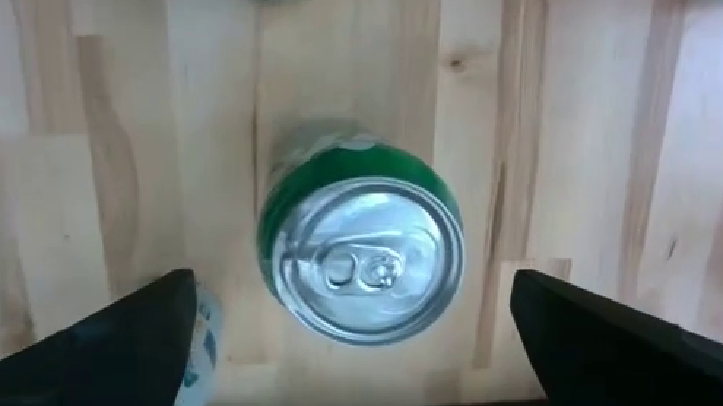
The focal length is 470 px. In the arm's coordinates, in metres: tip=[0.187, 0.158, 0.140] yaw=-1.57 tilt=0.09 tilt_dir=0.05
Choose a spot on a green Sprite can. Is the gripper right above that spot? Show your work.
Green Sprite can: at (358, 237)
Going straight down, the gripper lands at: (362, 260)
Error right in the image ~ -0.001 m
Error up in the image ~ 0.006 m
Image right, in the arm's axes = (cos(yaw), sin(yaw)) = (cos(-1.57), sin(-1.57)) = (0.001, -1.000)
Image up, in the arm's axes = (-sin(yaw), cos(yaw)) = (1.000, 0.001)
Move = error right * image right + error up * image up = -0.001 * (0.001, -1.000) + 0.006 * (1.000, 0.001) = (0.006, 0.001) m
New position = tip + move = (0.187, 0.158) + (0.006, 0.001) = (0.193, 0.159) m
Distance to move = sqrt(0.006**2 + 0.001**2) = 0.006 m
Lined up (within 0.02 m)? 0.006 < 0.02, so yes
